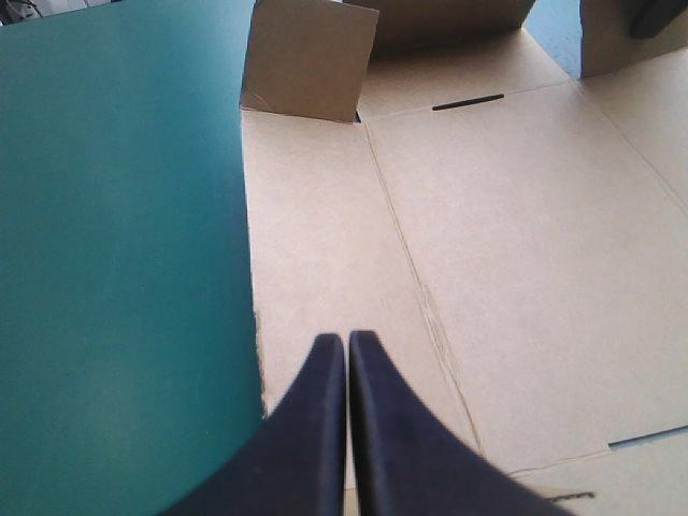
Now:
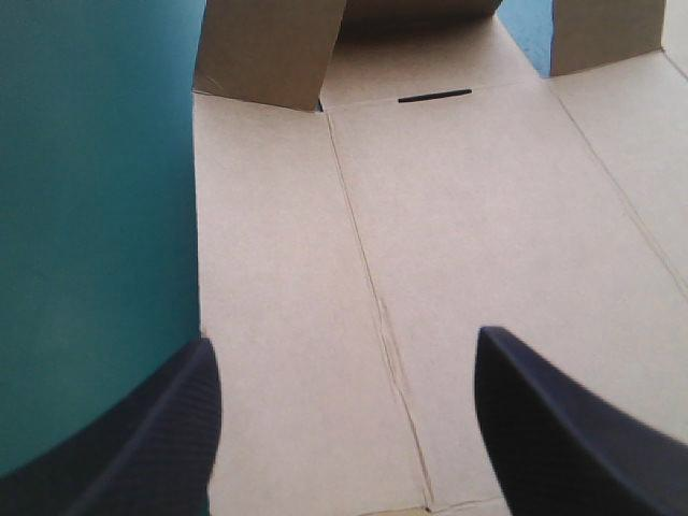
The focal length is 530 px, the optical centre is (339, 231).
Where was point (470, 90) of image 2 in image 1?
[502, 95]
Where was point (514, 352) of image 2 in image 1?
on the gripper
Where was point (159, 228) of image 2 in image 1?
[212, 229]
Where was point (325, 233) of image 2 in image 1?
[368, 228]
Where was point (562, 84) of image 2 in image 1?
[594, 84]
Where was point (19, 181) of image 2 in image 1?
[85, 194]
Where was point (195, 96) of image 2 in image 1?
[242, 112]
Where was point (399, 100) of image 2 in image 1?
[433, 108]
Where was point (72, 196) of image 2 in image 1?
[132, 205]
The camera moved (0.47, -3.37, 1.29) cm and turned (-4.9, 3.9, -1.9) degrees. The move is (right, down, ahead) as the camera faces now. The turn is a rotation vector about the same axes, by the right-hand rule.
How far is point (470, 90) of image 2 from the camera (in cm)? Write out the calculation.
Same point in image 1: (502, 95)
Lens distortion: small
Corrected for the turn = (502, 95) rotated by (4.9, -3.9, 1.9) degrees = (472, 54)
Disparity in y = 54 - 90 = -36 px
Pixels from centre = 54 - 231 = -177 px
Depth = (focal length * move down - pixels from centre * move ahead) / disparity = (530 * (-3.37) - (-177) * 1.29) / (-36) = (-1786.1 - (-228.33)) / (-36) = -1557.77 / (-36) = 43.3 cm
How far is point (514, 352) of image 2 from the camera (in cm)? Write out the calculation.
Same point in image 1: it moves with the camera, so can't triangulate
Depth by eye ~ 10.2 cm
